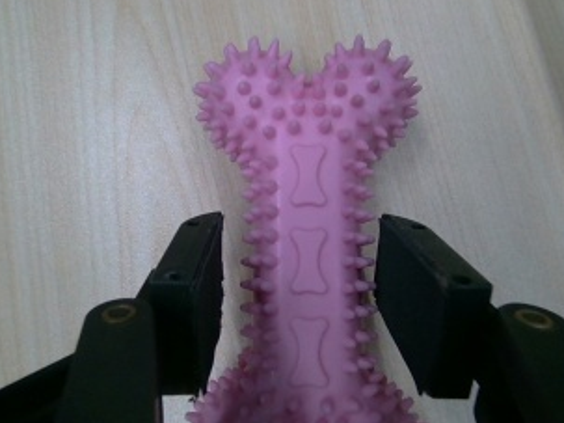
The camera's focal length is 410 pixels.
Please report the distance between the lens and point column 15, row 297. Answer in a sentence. Point column 15, row 297 sits 0.123 metres from the camera.
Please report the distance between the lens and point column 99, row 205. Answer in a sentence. Point column 99, row 205 sits 0.127 metres from the camera.
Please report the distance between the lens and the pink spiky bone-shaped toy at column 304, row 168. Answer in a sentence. The pink spiky bone-shaped toy at column 304, row 168 sits 0.090 metres from the camera.
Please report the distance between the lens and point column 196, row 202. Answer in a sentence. Point column 196, row 202 sits 0.127 metres from the camera.
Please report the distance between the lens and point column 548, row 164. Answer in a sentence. Point column 548, row 164 sits 0.127 metres from the camera.
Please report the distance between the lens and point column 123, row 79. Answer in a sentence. Point column 123, row 79 sits 0.133 metres from the camera.
